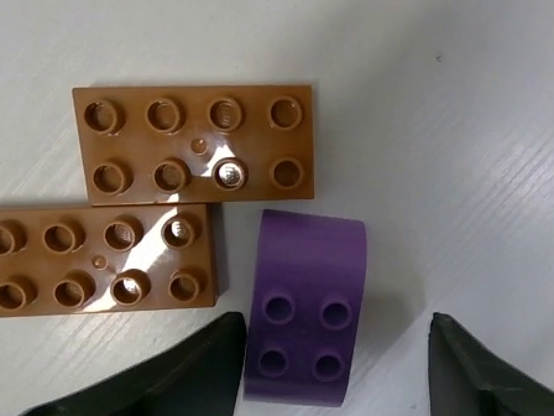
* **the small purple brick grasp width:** 1.2 in
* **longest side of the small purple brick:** 2.2 in
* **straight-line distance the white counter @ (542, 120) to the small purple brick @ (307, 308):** 3.7 in
